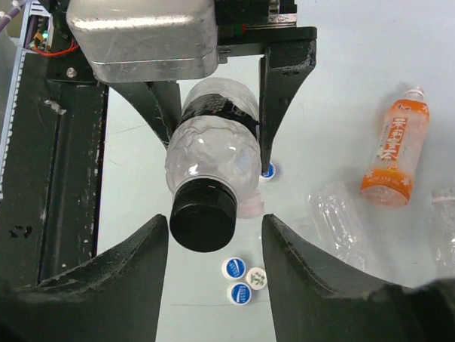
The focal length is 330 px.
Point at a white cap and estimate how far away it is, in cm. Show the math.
Position in the image: (239, 294)
Edges: (227, 294), (251, 294)
Size in the image = 251 − 227 = 24 px
Actual size ≈ 3.3 cm
Distance = focal length × actual size / size in the image = 330 × 3.3 / 24 = 45.4 cm
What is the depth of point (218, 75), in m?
0.53
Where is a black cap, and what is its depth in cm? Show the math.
Position in the image: (204, 204)
Edges: (198, 250), (209, 179)
Size in the image = √((209 − 198)² + (250 − 179)²) = 72 px
Actual size ≈ 3.3 cm
Distance = focal length × actual size / size in the image = 330 × 3.3 / 72 = 15.1 cm
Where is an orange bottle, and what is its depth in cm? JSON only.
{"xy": [389, 177], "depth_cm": 45.6}
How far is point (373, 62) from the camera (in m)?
0.59
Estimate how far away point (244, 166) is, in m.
0.17
